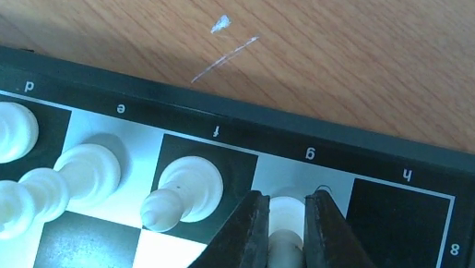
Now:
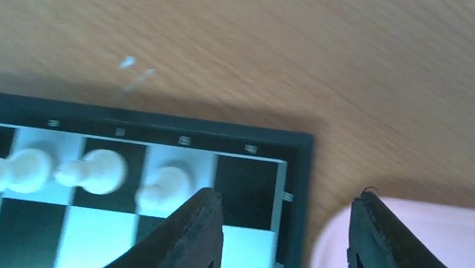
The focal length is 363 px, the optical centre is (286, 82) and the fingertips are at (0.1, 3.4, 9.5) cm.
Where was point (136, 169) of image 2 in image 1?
[236, 188]
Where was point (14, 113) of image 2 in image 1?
[64, 87]
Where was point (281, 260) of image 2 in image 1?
out of view
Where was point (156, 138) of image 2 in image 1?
[269, 145]
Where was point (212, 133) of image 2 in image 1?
[355, 146]
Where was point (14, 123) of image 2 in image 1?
[64, 102]
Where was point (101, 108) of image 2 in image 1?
[190, 93]
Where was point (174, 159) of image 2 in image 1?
[293, 179]
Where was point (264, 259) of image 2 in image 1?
out of view
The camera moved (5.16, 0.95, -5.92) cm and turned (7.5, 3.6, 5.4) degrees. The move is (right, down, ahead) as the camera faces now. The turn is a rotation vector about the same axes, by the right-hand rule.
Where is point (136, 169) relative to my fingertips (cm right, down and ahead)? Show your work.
Same point in image 1: (236, 188)
Lens distortion: small
Without the rotation = (236, 188) rotated by (-7.5, -3.6, -5.4) degrees = (223, 249)
Parallax in x = 223 - 136 = 87 px
Pixels from centre = 223 - 286 = -63 px
Depth = (focal length * move right - pixels from centre * move ahead) / parallax = (363 * 5.16 - (-63) * (-5.92)) / 87 = (1873.08 - 372.96) / 87 = 1500.12 / 87 = 17.2 cm
Right of the camera = (x - centre x) * depth / focal length = (136 - 286) * 17.2 / 363 = -7.1 cm
Down from the camera = (y - centre y) * depth / focal length = (169 - 82) * 17.2 / 363 = 4.1 cm
Offset = (right, down, depth) - fingertips = (-7.1, 4.1, 17.2) - (0.1, 3.4, 9.5) = (-7.2, 0.7, 7.7) cm
Is that point where the fingertips would close? no
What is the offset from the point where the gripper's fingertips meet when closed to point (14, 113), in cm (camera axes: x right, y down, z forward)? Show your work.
Same point in image 1: (64, 87)
Lens distortion: small
Without the rotation = (64, 87) rotated by (-7.5, -3.6, -5.4) degrees = (32, 159)
Parallax in y = 159 - 113 = 46 px
Pixels from centre = 159 - 82 = 77 px
Depth = (focal length * move down - pixels from centre * move ahead) / parallax = (363 * 0.95 - 77 * (-5.92)) / 46 = (344.85 - (-455.84)) / 46 = 800.69 / 46 = 17.4 cm
Right of the camera ~ -13.3 cm
Down from the camera ~ 1.5 cm
Offset = (right, down, depth) - fingertips = (-13.3, 1.5, 17.4) - (0.1, 3.4, 9.5) = (-13.4, -1.9, 7.9) cm
Is that point where the fingertips would close? no
